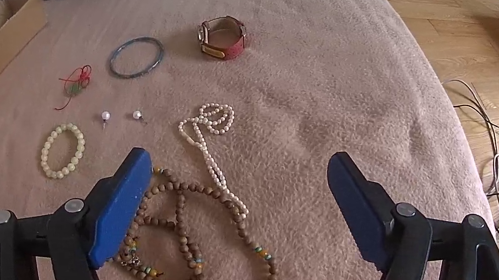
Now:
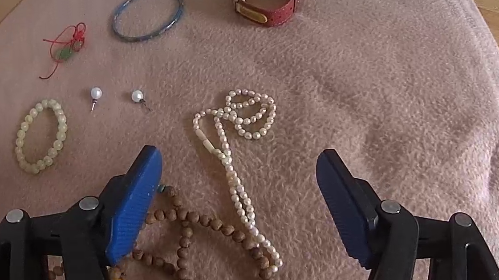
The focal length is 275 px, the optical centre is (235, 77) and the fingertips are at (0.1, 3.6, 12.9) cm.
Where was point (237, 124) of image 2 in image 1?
[208, 126]
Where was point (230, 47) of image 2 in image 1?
[199, 76]
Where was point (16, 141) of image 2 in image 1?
[41, 156]
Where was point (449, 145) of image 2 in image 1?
[366, 124]
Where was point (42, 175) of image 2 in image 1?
[67, 178]
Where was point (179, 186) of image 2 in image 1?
[173, 168]
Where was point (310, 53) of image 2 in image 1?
[256, 75]
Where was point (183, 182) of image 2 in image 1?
[175, 166]
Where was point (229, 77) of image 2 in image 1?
[200, 96]
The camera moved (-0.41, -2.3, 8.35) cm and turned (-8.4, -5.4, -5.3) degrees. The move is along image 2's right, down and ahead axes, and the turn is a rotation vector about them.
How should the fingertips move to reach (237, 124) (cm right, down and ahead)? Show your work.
Match in image 1: (208, 126)
Lens distortion: small
With the camera's turn undone = (208, 126) rotated by (8.4, 5.4, 5.3) degrees = (232, 84)
Parallax in y = 84 - 124 = -40 px
Pixels from centre = 84 - 77 = 7 px
Depth = (focal length × move down - pixels from centre × move ahead) / parallax = (275 × (-2.3) - 7 × 8.35) / (-40) = (-632.5 - 58.45) / (-40) = -690.95 / (-40) = 17.3 cm
Right of the camera = (x - centre x) × depth / focal length = (237 - 235) × 17.3 / 275 = 0.1 cm
Down from the camera = (y - centre y) × depth / focal length = (124 - 77) × 17.3 / 275 = 3.0 cm
From the fingertips = (right, down, depth) - fingertips = (0.1, 3.0, 17.3) - (0.1, 3.6, 12.9) = (0.0, -0.6, 4.4) cm
Would the fingertips close on that exact spot? no
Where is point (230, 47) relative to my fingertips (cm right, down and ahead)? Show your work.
Match in image 1: (199, 76)
Lens distortion: too large to triangulate
Estimated depth ≈ 20.6 cm
Right of the camera = (x - centre x) × depth / focal length = (230 - 235) × 20.6 / 275 = -0.4 cm
Down from the camera = (y - centre y) × depth / focal length = (47 - 77) × 20.6 / 275 = -2.2 cm
From the fingertips = (right, down, depth) - fingertips = (-0.4, -2.2, 20.6) - (0.1, 3.6, 12.9) = (-0.5, -5.8, 7.7) cm
Would the fingertips close on that exact spot? no
